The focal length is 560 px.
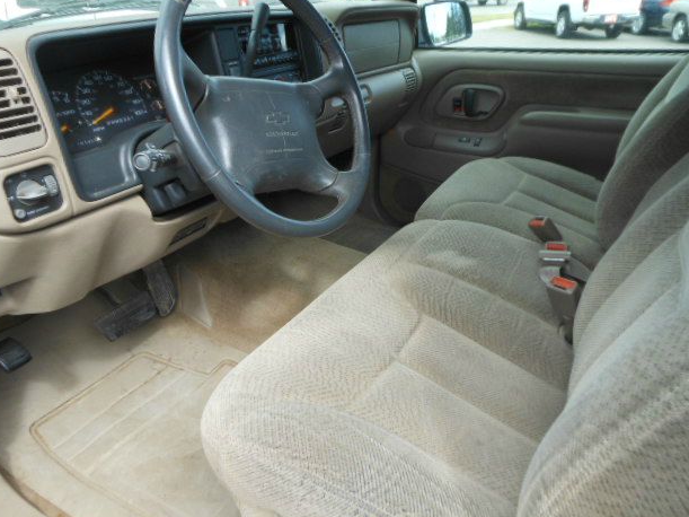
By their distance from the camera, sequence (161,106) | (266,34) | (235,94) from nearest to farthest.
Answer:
(235,94)
(161,106)
(266,34)

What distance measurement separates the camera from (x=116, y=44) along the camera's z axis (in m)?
1.23

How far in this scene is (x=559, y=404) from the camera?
2.94 feet

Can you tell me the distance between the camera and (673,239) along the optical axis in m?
0.76

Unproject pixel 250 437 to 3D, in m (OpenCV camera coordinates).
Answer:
(-0.12, 0.24, 0.74)

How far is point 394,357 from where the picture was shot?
920 mm

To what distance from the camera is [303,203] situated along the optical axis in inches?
86.4

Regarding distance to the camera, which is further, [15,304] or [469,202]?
[469,202]

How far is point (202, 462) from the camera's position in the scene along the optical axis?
1.31 m

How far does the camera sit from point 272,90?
1.17 metres

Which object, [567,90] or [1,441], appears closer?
[1,441]

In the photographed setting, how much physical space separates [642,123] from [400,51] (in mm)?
1139

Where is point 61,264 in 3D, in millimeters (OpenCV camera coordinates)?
(-588, 13, 1168)

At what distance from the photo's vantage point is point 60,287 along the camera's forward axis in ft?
4.00

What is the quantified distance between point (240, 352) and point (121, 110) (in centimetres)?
75

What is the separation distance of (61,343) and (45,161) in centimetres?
74

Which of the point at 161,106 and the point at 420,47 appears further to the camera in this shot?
the point at 420,47

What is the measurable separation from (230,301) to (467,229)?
32.0 inches

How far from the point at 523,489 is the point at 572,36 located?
1911 mm

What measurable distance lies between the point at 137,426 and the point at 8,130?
779 millimetres

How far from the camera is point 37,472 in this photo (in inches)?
50.6

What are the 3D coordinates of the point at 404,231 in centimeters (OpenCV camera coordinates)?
(14, -6, 134)

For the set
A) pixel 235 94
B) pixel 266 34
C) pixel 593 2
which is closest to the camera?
pixel 235 94
